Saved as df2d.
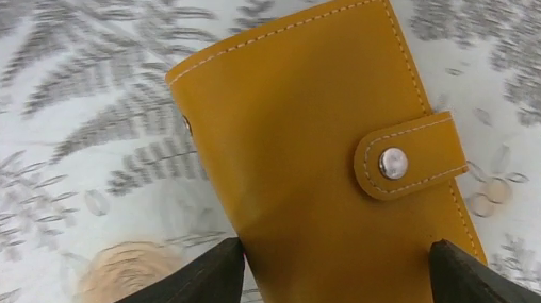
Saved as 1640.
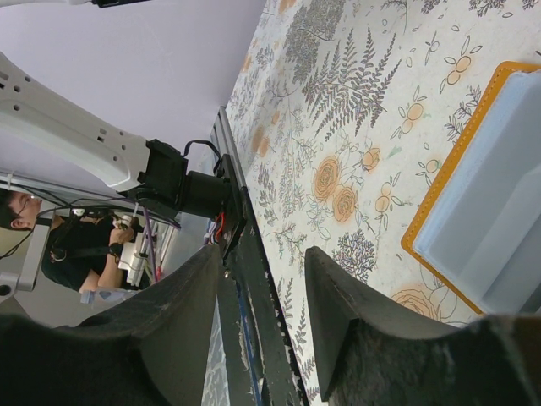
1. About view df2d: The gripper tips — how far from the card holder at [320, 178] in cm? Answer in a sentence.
The separation between the fingertips and the card holder at [320, 178] measures 2.6 cm.
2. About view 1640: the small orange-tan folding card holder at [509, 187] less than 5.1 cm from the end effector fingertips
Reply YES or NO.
NO.
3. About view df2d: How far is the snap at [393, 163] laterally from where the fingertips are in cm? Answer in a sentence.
With respect to the gripper tips, the lateral displacement of the snap at [393, 163] is 1.7 cm right.
